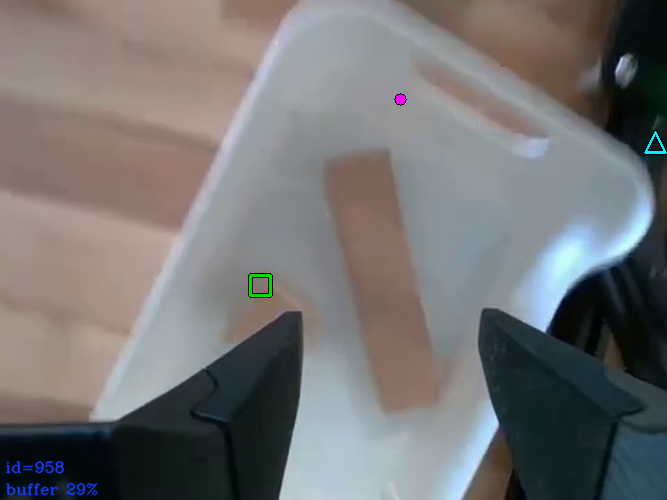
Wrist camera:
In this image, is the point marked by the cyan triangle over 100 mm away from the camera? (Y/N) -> Y
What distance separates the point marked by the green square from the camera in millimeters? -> Estimated at 219 mm.
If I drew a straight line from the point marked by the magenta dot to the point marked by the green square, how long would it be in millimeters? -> I'd say 114 mm.
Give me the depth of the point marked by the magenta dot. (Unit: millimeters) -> It's 219 mm away.
